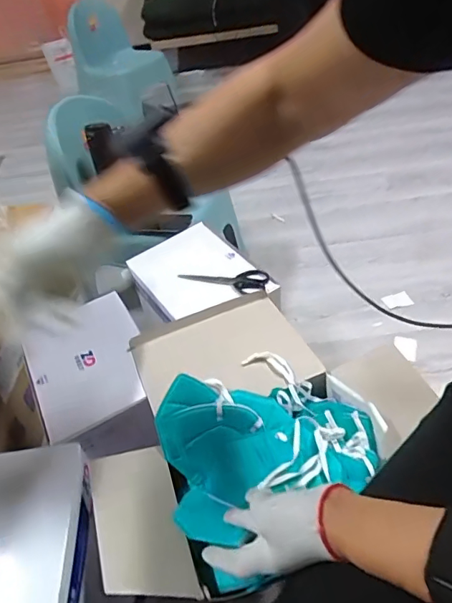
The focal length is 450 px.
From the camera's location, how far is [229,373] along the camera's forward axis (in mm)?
802

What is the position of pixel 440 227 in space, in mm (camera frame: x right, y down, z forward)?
(721, -251, 1531)

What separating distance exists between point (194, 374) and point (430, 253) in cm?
98.4

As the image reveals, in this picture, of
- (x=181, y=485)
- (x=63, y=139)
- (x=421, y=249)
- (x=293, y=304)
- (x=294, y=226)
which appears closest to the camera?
(x=181, y=485)

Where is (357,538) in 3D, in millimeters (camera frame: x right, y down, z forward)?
(99, 178, 354)

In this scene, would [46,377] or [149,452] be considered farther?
[46,377]

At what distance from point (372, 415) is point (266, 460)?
0.151m

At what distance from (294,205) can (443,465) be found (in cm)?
137.2

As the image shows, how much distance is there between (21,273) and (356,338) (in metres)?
0.987

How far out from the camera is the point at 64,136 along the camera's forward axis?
1.103m

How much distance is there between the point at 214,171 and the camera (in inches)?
16.21

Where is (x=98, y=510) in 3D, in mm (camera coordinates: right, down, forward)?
(-156, 254, 560)

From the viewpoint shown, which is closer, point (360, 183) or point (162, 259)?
point (162, 259)

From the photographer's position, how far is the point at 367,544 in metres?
0.346

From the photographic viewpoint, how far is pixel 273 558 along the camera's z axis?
0.397 metres

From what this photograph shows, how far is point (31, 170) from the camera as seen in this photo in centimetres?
220.4

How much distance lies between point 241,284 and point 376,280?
652mm

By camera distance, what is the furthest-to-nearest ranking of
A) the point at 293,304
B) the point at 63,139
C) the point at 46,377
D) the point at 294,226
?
1. the point at 294,226
2. the point at 293,304
3. the point at 63,139
4. the point at 46,377

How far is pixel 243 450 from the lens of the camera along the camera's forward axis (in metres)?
0.567

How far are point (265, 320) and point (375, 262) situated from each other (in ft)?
2.443

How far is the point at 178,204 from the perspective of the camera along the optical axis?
0.441 m

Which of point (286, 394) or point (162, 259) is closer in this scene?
point (286, 394)

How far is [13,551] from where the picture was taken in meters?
0.559
